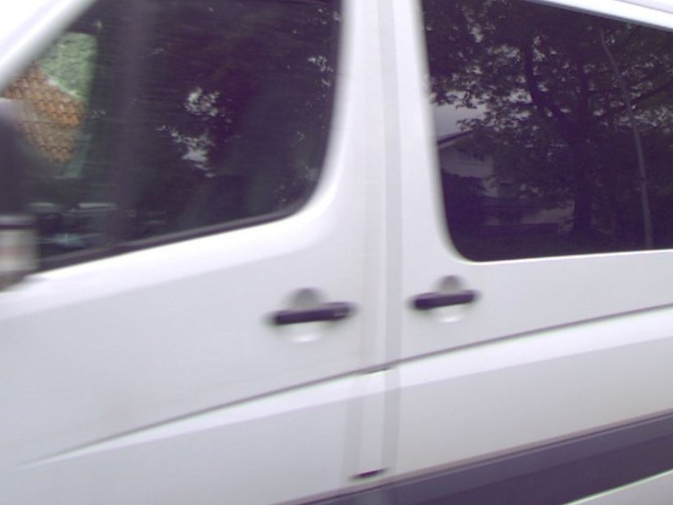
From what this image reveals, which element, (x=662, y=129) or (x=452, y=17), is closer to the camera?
(x=452, y=17)

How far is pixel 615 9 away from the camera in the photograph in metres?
2.92

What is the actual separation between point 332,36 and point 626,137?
1238 mm

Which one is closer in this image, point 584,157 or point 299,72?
point 299,72

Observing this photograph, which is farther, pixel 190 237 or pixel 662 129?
pixel 662 129

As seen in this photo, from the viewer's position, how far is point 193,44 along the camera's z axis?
2007mm

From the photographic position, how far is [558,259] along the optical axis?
2.74m

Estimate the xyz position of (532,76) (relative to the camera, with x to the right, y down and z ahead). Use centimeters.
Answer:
(62, -53, 274)

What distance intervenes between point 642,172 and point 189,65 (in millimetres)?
1722

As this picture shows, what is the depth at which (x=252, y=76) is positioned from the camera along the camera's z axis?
215 cm

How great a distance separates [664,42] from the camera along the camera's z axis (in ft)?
10.0

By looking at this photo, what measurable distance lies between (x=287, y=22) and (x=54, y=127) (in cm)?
64

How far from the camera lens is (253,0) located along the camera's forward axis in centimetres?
214

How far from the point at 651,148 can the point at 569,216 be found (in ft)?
1.67

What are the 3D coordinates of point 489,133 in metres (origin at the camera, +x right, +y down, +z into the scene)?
(0.44, -0.33, 2.52)

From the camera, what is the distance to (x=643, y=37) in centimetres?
301

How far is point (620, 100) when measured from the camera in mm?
2870

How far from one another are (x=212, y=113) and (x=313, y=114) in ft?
0.91

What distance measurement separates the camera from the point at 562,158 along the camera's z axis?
2.78 m

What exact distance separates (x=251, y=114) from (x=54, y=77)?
47cm

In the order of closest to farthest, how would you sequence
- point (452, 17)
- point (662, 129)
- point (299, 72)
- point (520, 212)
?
point (299, 72) < point (452, 17) < point (520, 212) < point (662, 129)

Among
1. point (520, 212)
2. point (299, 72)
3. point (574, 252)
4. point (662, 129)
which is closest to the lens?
point (299, 72)

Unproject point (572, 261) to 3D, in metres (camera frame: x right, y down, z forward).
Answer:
(0.75, 0.02, 2.77)
